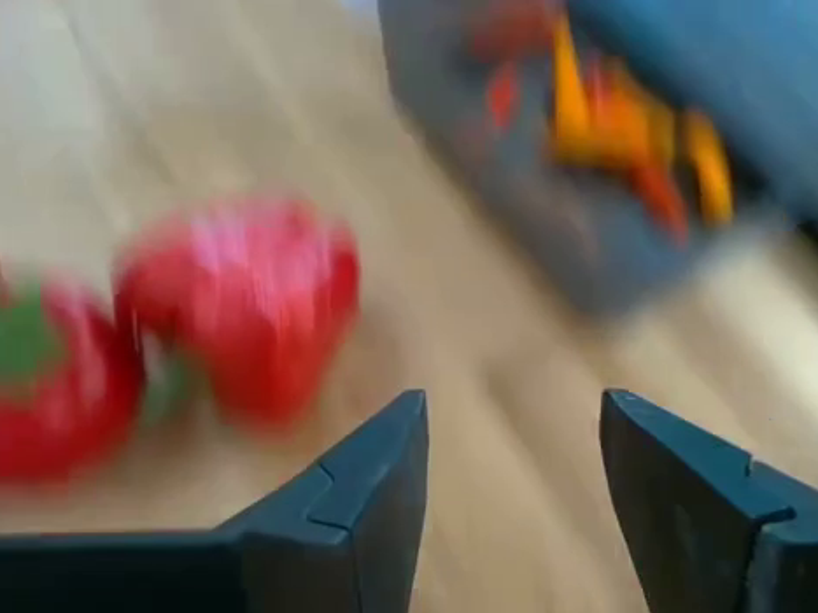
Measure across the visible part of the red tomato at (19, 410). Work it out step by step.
Physical size: about 5.2 cm
Edge pixels: (17, 480), (25, 287)
Size in pixels = sqrt((25 - 17)^2 + (480 - 287)^2) = 193 px
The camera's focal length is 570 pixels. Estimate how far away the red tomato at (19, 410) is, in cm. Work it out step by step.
Distance = focal length * physical size / size in pixels = 570 * 5.2 / 193 = 15.4 cm
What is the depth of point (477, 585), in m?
0.20
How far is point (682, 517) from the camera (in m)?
0.07
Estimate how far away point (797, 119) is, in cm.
25.9
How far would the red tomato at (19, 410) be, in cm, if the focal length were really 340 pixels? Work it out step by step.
Distance = focal length * physical size / size in pixels = 340 * 5.2 / 193 = 9.2 cm
